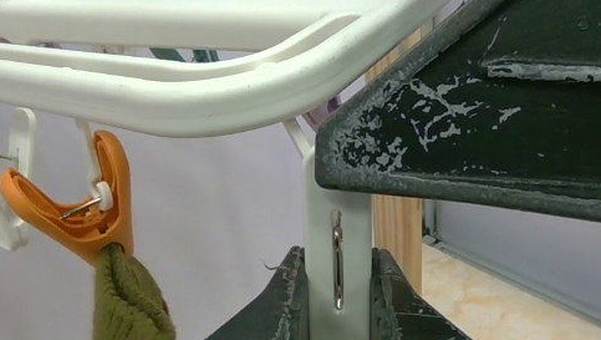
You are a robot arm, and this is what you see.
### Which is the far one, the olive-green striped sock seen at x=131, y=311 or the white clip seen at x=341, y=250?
The farther one is the olive-green striped sock.

